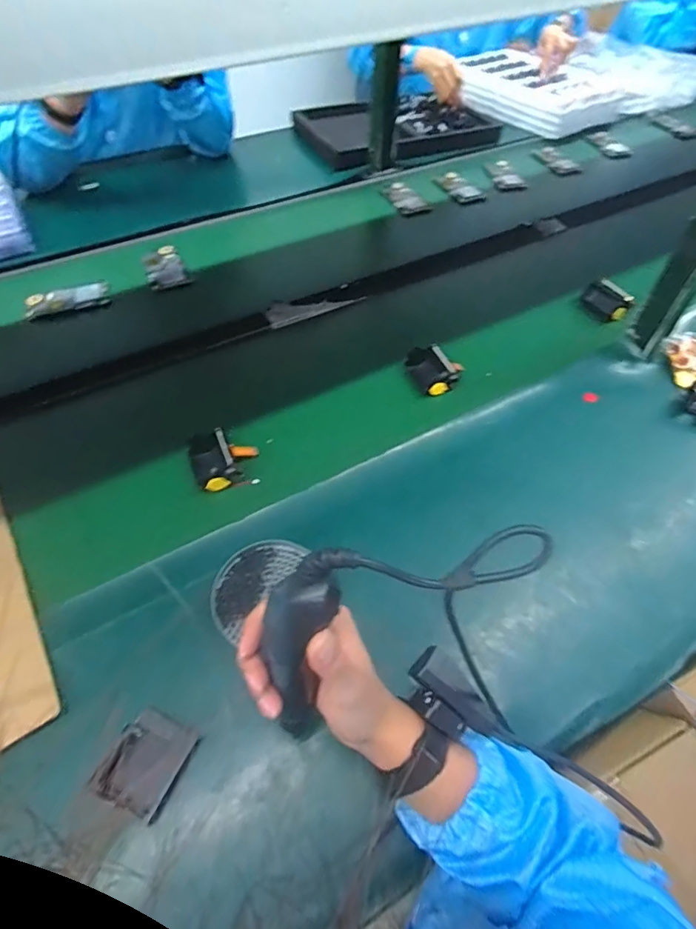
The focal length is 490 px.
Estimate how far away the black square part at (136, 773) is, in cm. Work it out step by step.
Endpoints: (167, 715), (116, 808)
Real size: about 8.9 cm
Size in the image = sqrt((167 - 116)^2 + (808 - 715)^2) = 106 px
Depth = focal length * real size / size in the image = 490 * 8.9 / 106 = 41.1 cm
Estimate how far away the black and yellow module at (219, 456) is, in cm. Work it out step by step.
Endpoints: (188, 455), (258, 455)
Real size: about 8.6 cm
Size in the image = 258 - 188 = 70 px
Depth = focal length * real size / size in the image = 490 * 8.6 / 70 = 60.2 cm
